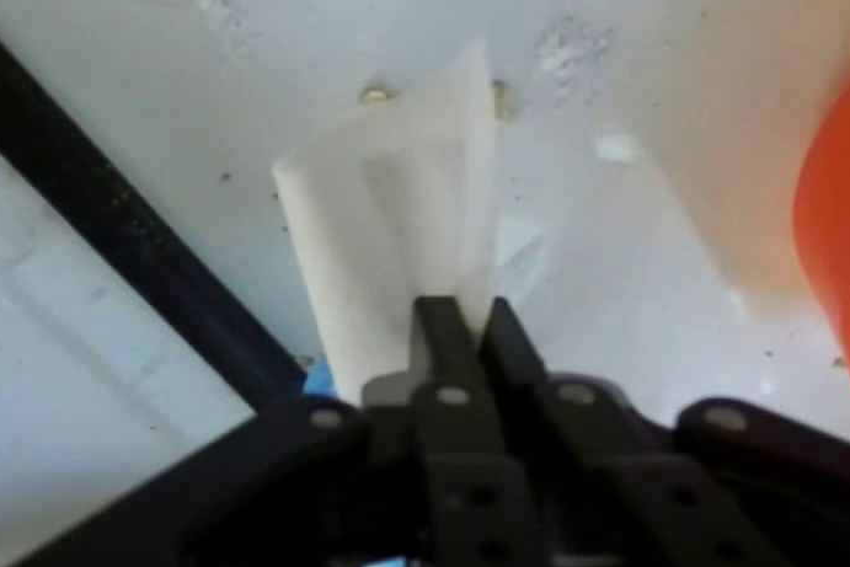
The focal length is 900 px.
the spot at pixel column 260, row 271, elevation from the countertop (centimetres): 0.0
